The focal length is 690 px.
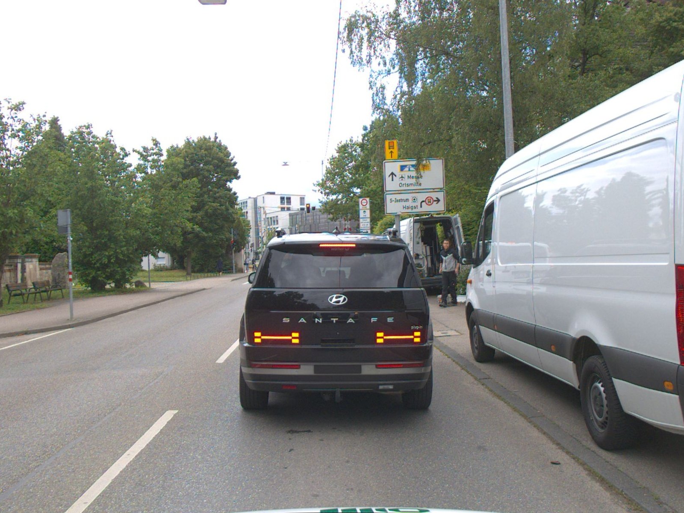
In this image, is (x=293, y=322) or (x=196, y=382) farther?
(x=196, y=382)

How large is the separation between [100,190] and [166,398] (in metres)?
26.3

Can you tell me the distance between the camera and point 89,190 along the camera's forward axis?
3114 cm

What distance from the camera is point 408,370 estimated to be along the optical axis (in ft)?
19.9

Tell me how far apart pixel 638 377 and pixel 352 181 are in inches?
2335

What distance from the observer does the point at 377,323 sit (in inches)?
237

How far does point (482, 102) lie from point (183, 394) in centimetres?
1652

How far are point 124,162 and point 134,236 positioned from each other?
3637mm

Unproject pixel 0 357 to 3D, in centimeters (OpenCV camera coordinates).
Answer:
(-604, 170, 1218)

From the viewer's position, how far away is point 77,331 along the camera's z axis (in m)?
17.0

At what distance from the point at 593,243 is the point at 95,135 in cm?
2894

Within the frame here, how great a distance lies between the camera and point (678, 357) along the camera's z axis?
4.22 m

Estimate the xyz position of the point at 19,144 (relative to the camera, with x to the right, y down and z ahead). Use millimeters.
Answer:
(-10924, -3630, 23332)

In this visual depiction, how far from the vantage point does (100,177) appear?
31.3 m

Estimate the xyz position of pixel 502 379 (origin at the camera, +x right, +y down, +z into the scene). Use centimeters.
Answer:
(194, 141, 833)

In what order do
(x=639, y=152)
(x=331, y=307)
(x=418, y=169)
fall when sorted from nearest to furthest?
1. (x=639, y=152)
2. (x=331, y=307)
3. (x=418, y=169)

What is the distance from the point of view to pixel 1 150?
21486mm

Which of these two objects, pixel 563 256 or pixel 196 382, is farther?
pixel 196 382

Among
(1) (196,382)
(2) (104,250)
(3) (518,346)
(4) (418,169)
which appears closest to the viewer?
(3) (518,346)

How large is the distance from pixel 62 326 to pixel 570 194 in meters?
15.2

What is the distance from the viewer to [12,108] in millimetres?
21267

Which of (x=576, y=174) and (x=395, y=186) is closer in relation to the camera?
(x=576, y=174)

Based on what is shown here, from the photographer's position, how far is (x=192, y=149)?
58910 millimetres
